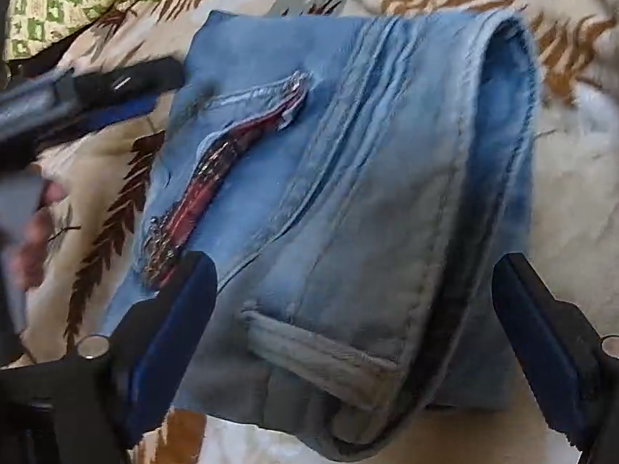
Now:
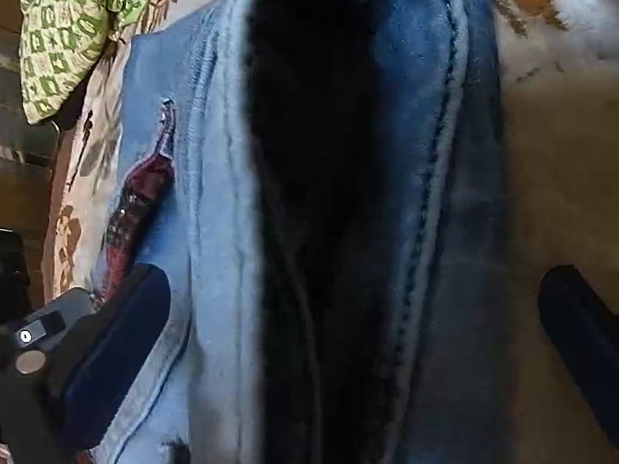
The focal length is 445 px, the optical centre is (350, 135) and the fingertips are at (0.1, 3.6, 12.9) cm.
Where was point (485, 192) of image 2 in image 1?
[522, 192]
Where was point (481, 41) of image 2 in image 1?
[538, 110]
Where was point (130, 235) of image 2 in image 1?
[220, 175]
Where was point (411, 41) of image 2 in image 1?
[499, 100]
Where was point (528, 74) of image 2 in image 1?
[548, 132]
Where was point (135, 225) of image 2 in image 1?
[225, 168]
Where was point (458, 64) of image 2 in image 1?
[531, 123]
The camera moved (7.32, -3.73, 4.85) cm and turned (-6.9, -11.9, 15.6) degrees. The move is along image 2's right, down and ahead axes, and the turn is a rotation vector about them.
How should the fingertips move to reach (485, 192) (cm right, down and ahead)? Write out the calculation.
In image 1: (522, 192)
Lens distortion: too large to triangulate
Depth by eye ≈ 11.0 cm
Right of the camera ≈ 3.5 cm
Down from the camera ≈ 1.5 cm
Offset = (right, down, depth) − fingertips = (3.5, 1.5, 11.0) − (0.1, 3.6, 12.9) = (3.4, -2.1, -1.9) cm
If I closed now, would that point be between the fingertips? no
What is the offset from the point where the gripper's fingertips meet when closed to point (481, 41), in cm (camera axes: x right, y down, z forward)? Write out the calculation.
In image 1: (538, 110)
Lens distortion: too large to triangulate
Depth by eye ≈ 12.2 cm
Right of the camera ≈ 3.8 cm
Down from the camera ≈ -2.7 cm
Offset = (right, down, depth) − fingertips = (3.8, -2.7, 12.2) − (0.1, 3.6, 12.9) = (3.7, -6.3, -0.7) cm
If I closed now, would that point be between the fingertips? no
